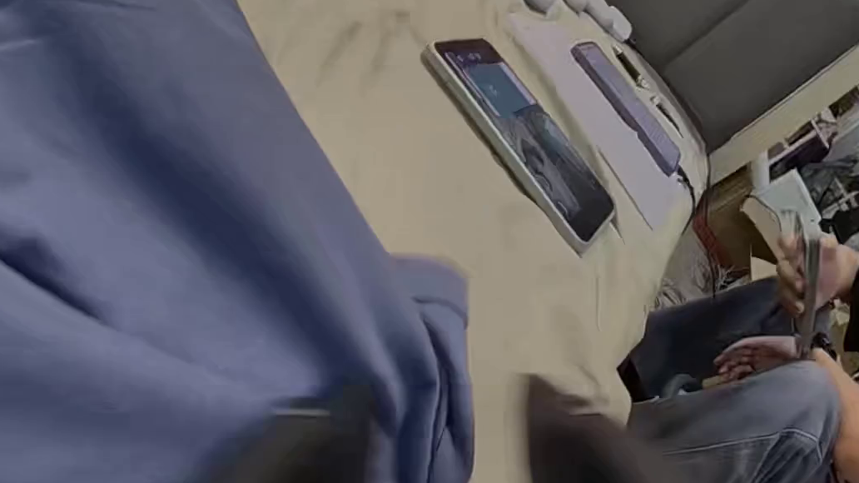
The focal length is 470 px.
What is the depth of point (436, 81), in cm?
27.0
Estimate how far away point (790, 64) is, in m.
0.566
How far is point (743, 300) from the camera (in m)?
0.664
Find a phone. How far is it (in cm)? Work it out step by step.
Pixel: (546, 165)
Endpoints: (448, 40), (599, 231)
Apparent size = √((599 - 448)² + (231 - 40)²) = 243 px
Actual size ≈ 15.2 cm
Distance from the camera = focal length · actual size / apparent size = 470 · 15.2 / 243 = 29.4 cm
